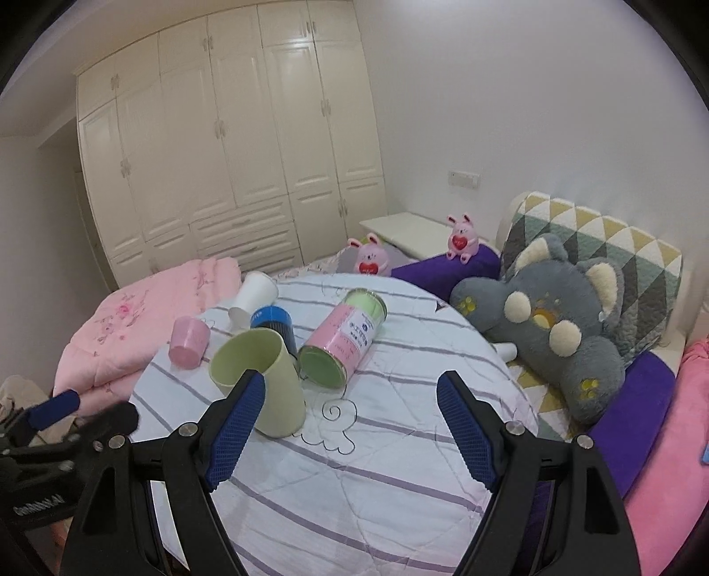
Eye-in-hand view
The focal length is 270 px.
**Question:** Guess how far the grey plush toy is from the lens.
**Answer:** 56.0 centimeters

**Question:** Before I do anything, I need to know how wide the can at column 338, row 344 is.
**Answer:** 6.2 centimeters

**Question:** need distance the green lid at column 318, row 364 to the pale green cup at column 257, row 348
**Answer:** 7.3 centimeters

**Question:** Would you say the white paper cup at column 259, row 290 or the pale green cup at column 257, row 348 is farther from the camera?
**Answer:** The white paper cup

